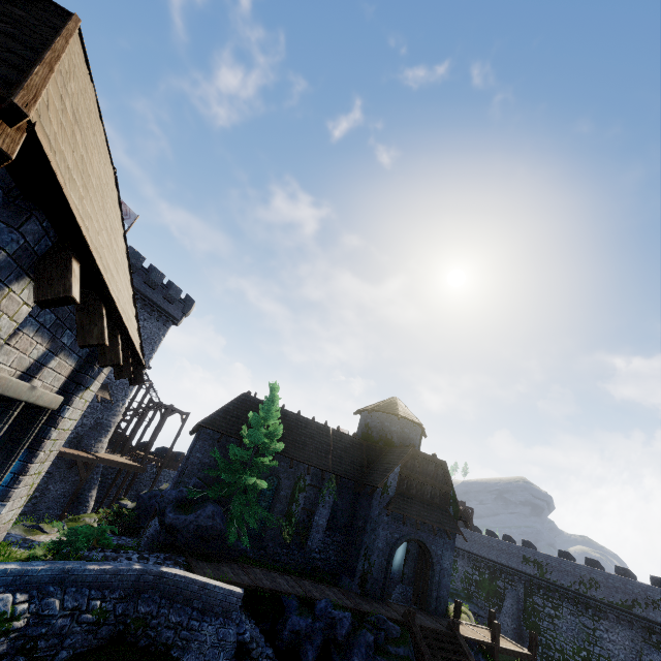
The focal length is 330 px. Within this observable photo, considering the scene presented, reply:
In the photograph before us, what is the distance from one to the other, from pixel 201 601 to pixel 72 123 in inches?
559

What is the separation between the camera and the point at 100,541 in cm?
1548

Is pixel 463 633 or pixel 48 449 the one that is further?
pixel 463 633

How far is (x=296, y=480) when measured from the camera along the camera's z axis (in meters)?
22.3

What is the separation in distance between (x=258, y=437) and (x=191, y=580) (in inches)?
301

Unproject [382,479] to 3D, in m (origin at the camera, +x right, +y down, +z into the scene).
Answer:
(3.46, 9.91, 21.95)

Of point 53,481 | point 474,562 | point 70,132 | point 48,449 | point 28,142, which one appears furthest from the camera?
point 474,562

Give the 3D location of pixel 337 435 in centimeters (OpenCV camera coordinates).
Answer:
(53, 821, 2589)

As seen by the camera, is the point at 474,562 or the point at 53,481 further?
the point at 474,562

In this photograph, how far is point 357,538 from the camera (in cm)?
2180

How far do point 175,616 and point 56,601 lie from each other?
12.2 ft

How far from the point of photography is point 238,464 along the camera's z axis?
18.8 metres

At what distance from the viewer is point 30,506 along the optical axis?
25.0 metres

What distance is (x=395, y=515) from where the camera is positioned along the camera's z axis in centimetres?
2136

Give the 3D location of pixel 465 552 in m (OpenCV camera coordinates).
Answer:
(18.94, 31.13, 46.44)

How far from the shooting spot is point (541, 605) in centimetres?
3594

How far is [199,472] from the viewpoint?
2038 centimetres

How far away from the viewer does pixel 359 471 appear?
24.4 m

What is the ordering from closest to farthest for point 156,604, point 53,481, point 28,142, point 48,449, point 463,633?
point 28,142 → point 48,449 → point 156,604 → point 463,633 → point 53,481

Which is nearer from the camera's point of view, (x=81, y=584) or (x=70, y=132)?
(x=70, y=132)

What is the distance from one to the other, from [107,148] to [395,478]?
22.4m

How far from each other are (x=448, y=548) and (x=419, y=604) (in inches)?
147

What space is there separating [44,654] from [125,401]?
26.3 m
